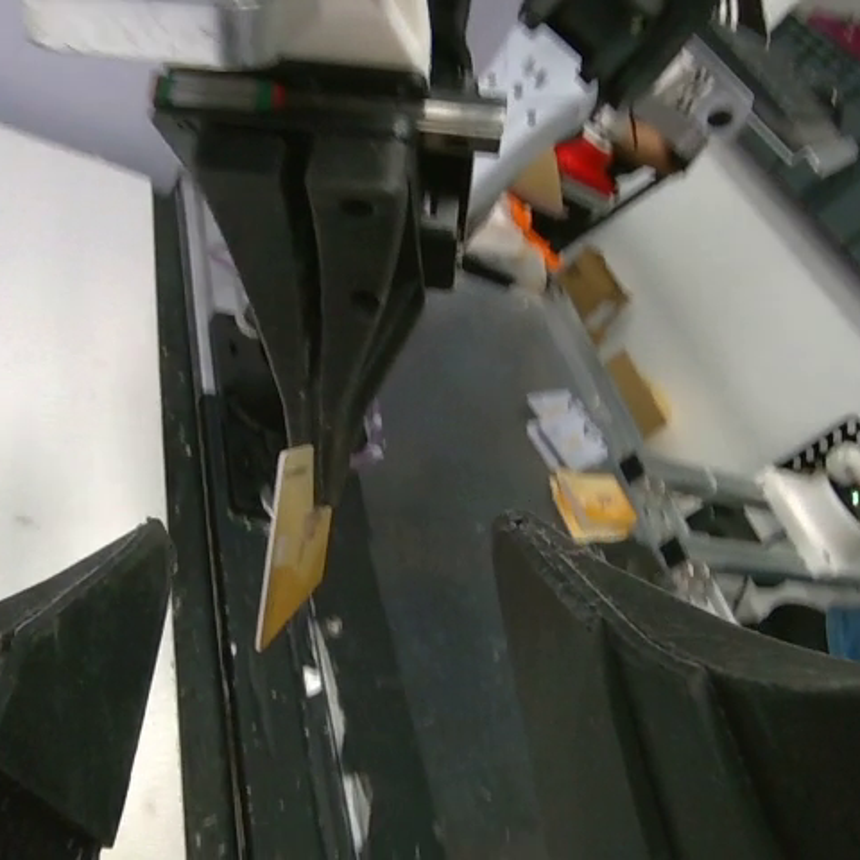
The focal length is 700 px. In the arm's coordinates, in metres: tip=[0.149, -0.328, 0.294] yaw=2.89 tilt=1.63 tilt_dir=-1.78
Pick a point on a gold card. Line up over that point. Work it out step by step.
Gold card: at (298, 533)
Going straight down, the gripper lands at: (58, 841)
Gap right in the picture ≈ 0.014 m
Gap up in the picture ≈ 0.037 m
Picture right, in the arm's axes = (cos(yaw), sin(yaw)) = (cos(2.89), sin(2.89)) = (-0.969, 0.249)
Picture up, in the arm's axes = (-sin(yaw), cos(yaw)) = (-0.249, -0.969)
Move = gap right × picture right + gap up × picture up = 0.014 × (-0.969, 0.249) + 0.037 × (-0.249, -0.969) = (-0.023, -0.032) m
Goal = tip + move = (0.149, -0.328) + (-0.023, -0.032) = (0.126, -0.360) m
Length of the move = √((-0.023)² + (-0.032)²) = 0.039 m
Lined up already (within 0.02 m)? 0.039 ≥ 0.02, so no
